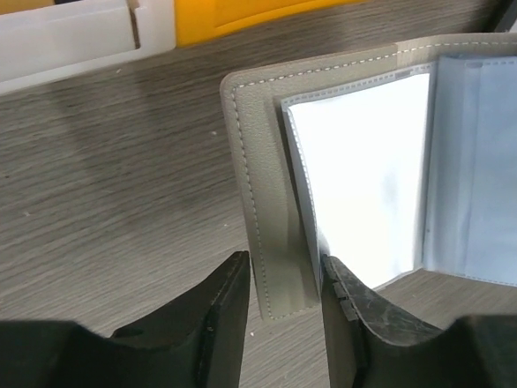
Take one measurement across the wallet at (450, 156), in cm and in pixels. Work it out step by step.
Physical size: about 9.6 cm
Edge pixels: (440, 36), (461, 275)
Size in pixels = sqrt((461 - 440)^2 + (275 - 36)^2) = 240 px
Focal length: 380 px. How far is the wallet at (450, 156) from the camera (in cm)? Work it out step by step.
Distance = focal length * physical size / size in pixels = 380 * 9.6 / 240 = 15.2 cm
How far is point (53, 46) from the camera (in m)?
0.131
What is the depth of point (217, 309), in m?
0.087
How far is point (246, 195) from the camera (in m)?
0.126
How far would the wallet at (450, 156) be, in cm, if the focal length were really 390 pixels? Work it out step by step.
Distance = focal length * physical size / size in pixels = 390 * 9.6 / 240 = 15.6 cm
